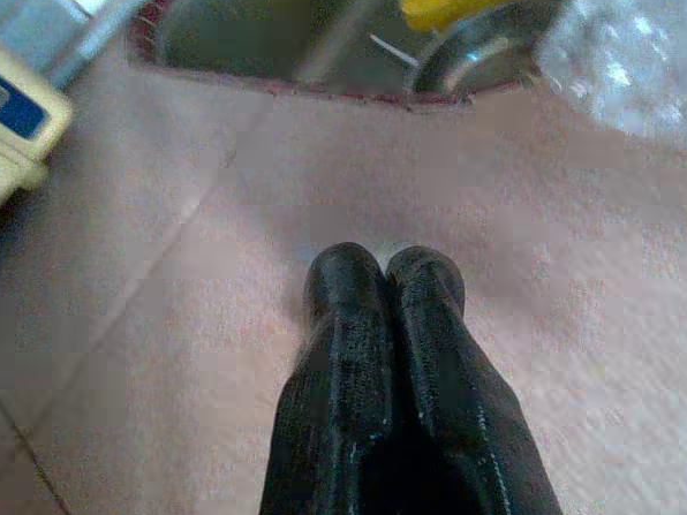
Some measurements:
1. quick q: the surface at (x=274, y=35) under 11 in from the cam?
No
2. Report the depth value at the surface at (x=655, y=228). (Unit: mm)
116 mm
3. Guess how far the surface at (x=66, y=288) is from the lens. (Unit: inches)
8.4 in
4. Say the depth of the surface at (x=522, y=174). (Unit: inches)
5.5 in
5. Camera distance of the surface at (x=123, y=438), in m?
0.159 m
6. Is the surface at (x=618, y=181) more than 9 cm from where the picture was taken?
Yes
